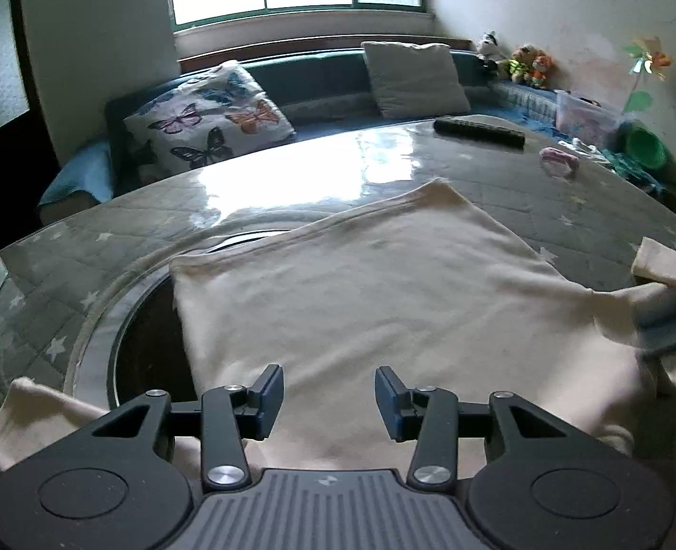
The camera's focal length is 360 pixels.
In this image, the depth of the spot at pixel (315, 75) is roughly 166.9 centimetres.
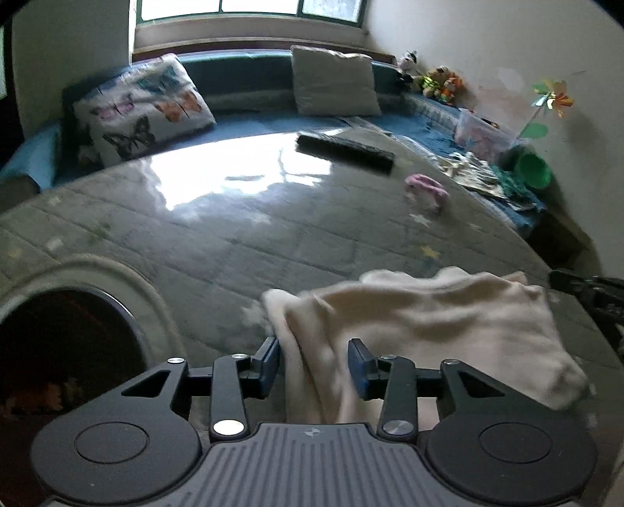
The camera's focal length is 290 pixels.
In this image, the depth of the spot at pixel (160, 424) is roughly 5.5 centimetres.
